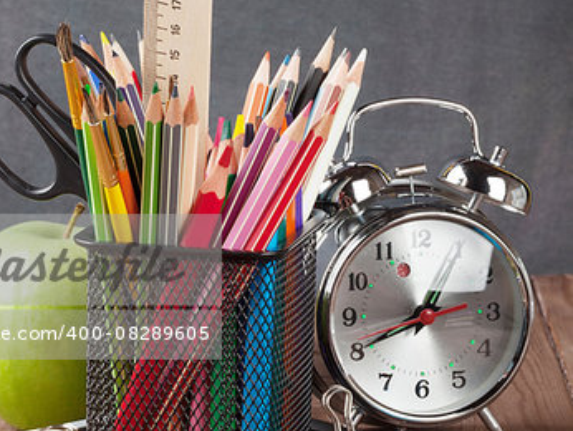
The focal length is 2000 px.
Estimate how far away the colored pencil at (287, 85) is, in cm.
78.3
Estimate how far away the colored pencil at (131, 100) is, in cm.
78.5
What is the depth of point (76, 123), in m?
0.744
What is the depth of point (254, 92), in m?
0.795
